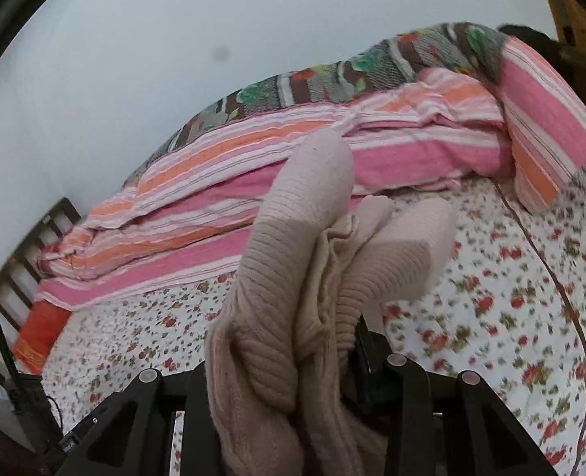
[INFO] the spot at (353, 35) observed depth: 0.436 metres
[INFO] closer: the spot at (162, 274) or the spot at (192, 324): the spot at (192, 324)
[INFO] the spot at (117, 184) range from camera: 0.786 metres
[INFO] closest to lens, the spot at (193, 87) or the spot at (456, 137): the spot at (456, 137)
